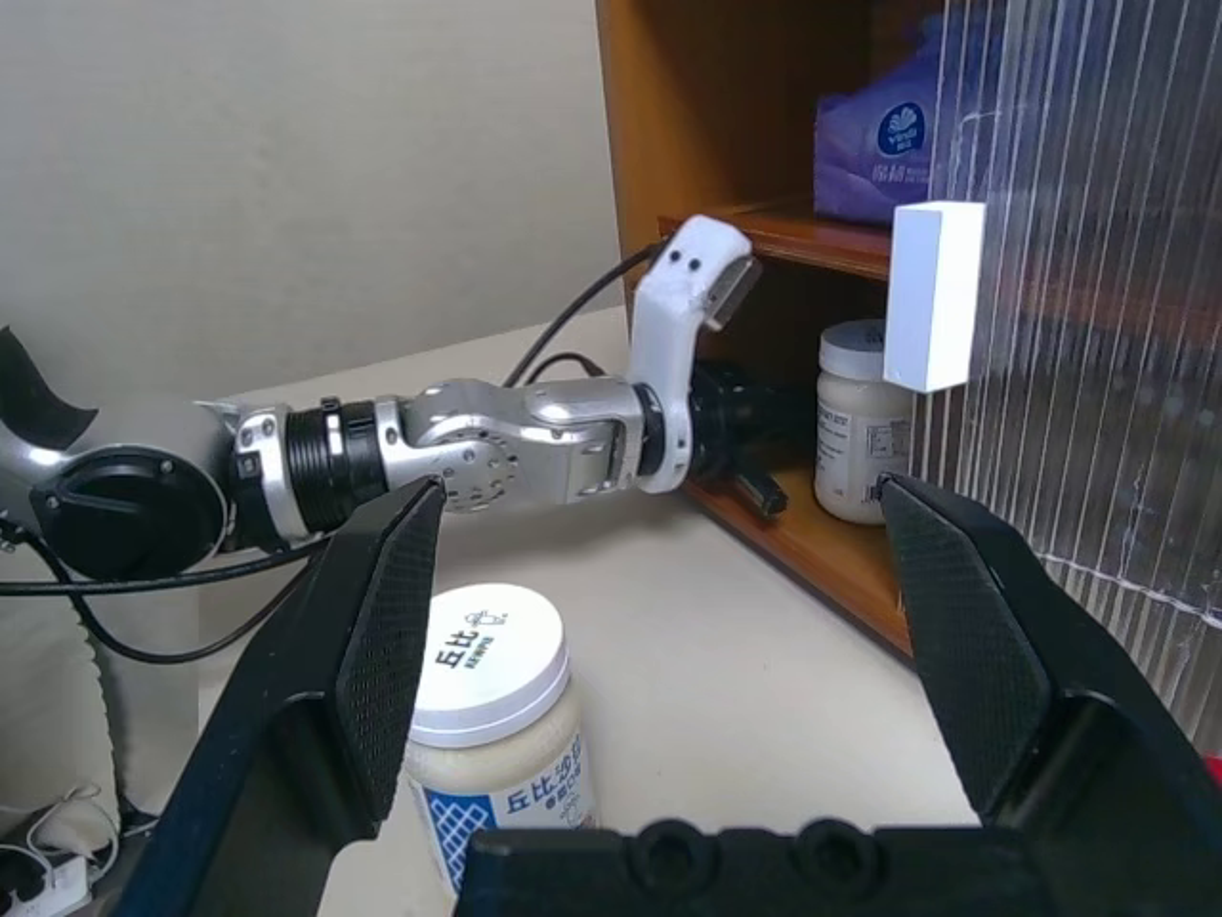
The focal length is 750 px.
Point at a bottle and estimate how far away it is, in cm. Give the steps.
Position in the image: (863, 409)
Edge pixels: (859, 522), (868, 319)
Size in pixels = √((868 - 859)² + (522 - 319)²) = 203 px
True size ≈ 9.5 cm
Depth = focal length × true size / size in pixels = 750 × 9.5 / 203 = 35.1 cm
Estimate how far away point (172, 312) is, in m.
0.899
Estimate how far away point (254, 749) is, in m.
0.063
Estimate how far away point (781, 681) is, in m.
0.310
